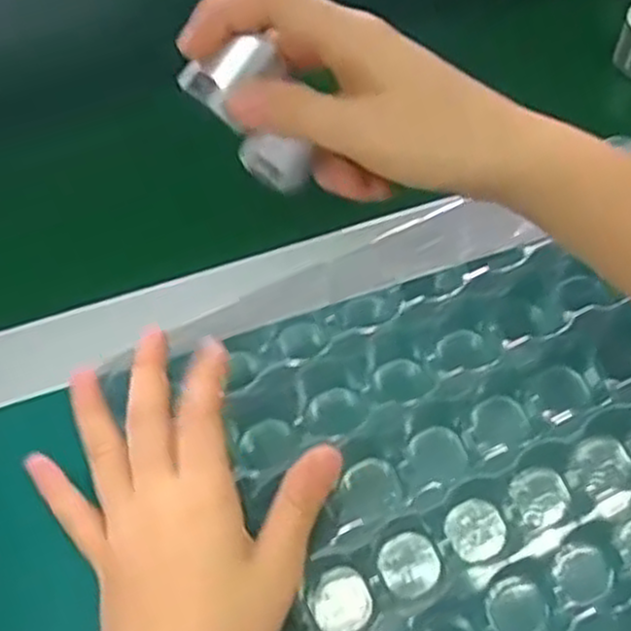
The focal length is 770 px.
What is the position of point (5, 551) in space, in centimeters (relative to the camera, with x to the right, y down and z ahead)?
(-16.2, 12.5, 42.4)

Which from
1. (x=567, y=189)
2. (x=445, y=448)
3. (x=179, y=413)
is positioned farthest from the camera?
(x=445, y=448)

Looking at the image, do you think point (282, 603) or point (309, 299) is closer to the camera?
point (282, 603)

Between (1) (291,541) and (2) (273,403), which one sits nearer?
(1) (291,541)

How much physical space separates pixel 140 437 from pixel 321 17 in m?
0.177

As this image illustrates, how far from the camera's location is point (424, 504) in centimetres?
32.1

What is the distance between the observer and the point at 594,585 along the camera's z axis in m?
0.337

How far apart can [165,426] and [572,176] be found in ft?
0.627

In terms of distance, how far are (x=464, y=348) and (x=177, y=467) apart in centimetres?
15.6

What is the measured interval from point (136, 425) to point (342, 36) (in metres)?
0.173

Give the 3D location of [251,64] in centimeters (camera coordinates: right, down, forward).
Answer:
(-2.3, -9.6, 31.0)

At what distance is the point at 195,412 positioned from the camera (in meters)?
0.325

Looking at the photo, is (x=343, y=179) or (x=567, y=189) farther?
(x=343, y=179)

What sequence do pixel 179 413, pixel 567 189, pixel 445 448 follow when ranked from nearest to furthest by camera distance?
pixel 567 189 < pixel 179 413 < pixel 445 448

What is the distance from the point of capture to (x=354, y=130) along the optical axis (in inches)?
11.97

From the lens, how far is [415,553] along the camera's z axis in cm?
35.4

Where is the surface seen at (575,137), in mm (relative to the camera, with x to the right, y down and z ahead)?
(99, -68, 289)

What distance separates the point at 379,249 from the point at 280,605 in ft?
0.600

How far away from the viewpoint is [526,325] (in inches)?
15.45

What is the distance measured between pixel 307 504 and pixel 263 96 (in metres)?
0.160

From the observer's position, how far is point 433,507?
322 mm

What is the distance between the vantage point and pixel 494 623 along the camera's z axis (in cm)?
33.6

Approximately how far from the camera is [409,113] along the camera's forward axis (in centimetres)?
30.0
